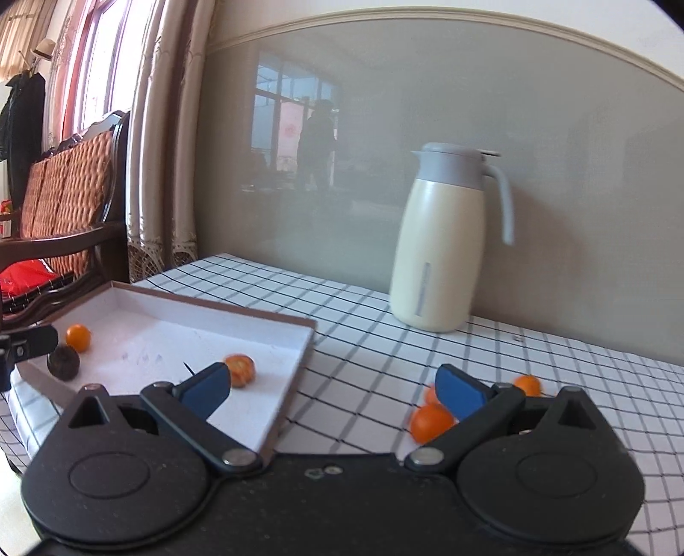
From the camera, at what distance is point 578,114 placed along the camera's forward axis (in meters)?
0.36

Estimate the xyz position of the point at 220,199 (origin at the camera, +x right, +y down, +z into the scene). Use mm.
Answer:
(-282, -227, 732)

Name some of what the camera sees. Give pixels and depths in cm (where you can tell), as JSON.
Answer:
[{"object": "small orange fruit", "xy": [78, 337], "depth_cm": 30.1}, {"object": "grey lid", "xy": [450, 165], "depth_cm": 39.3}, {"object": "dark round fruit", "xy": [63, 362]}]

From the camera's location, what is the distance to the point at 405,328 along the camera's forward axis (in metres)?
0.47

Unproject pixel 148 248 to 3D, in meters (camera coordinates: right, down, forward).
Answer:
(-0.456, -0.104, 0.682)

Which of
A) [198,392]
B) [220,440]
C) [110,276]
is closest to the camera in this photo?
[220,440]

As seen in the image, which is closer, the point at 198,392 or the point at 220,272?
the point at 198,392

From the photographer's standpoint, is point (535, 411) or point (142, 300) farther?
point (142, 300)

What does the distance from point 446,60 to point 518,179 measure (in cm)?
25.0

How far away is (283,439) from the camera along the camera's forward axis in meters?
0.26

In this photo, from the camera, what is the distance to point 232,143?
0.67 m

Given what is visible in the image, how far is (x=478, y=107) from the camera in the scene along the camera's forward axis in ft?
1.45

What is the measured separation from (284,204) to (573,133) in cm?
59.2

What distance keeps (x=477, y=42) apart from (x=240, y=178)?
0.59m

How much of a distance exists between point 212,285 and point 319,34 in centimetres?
56.8

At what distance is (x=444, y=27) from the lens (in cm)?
41.0

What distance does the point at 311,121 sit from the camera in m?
0.58

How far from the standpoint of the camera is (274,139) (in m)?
0.63
